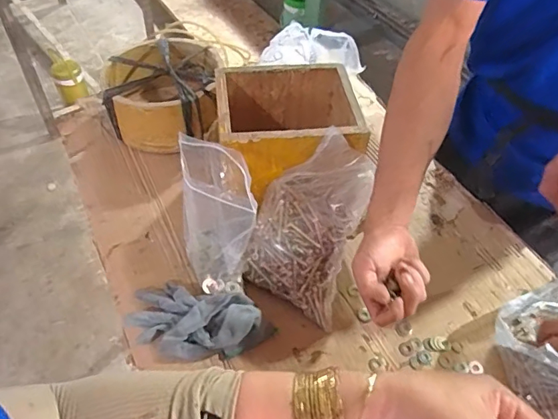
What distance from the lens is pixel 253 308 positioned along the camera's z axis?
0.604 m

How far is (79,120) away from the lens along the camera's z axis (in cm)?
94.6

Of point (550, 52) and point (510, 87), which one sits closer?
point (550, 52)

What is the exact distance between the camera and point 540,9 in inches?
23.44

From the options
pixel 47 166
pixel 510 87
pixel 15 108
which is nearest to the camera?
pixel 510 87

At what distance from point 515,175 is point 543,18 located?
23.4cm

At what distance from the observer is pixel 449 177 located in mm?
864

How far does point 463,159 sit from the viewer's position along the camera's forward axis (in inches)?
33.03

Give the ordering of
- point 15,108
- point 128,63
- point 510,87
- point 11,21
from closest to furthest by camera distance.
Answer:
point 510,87 → point 128,63 → point 11,21 → point 15,108

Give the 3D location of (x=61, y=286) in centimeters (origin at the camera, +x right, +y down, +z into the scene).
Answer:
(-73.8, 26.0, 159.7)

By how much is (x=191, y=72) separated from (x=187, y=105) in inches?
3.55

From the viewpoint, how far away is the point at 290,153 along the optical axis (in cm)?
66.6

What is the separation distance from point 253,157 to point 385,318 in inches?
11.12

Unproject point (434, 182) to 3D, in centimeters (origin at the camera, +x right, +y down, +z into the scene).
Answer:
(27.9, -4.9, 84.3)

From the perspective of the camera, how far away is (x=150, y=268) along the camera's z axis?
2.311ft

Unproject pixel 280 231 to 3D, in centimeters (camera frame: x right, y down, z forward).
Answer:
(0.1, 3.0, 64.3)

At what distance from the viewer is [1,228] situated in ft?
6.007

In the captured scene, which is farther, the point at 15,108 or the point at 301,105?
the point at 15,108

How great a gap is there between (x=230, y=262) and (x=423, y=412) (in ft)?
1.210

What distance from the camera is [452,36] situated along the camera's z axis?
60.3 centimetres

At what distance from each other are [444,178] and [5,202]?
5.831 ft

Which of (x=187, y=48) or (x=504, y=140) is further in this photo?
(x=187, y=48)

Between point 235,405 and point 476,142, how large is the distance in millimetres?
674
